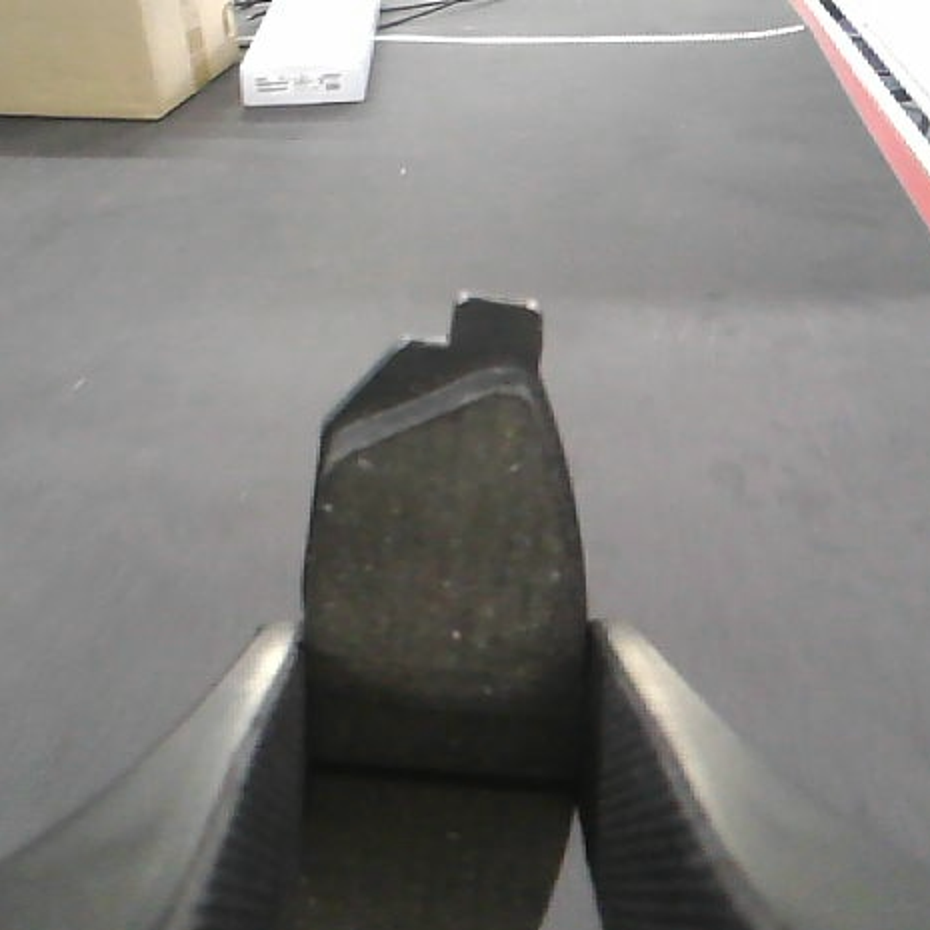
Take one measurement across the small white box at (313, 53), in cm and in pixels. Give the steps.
Real span ≈ 13.9 cm
Opposite edges: (247, 53), (371, 53)
Span in pixels = 371 − 247 = 124 px
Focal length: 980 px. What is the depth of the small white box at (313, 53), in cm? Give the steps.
Distance from the camera = focal length × real span / span in pixels = 980 × 13.9 / 124 = 109.9 cm
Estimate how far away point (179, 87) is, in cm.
109.1
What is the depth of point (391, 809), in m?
0.126
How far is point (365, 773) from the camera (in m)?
0.126
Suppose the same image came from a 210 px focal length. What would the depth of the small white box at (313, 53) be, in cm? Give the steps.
Distance from the camera = focal length × real span / span in pixels = 210 × 13.9 / 124 = 23.5 cm
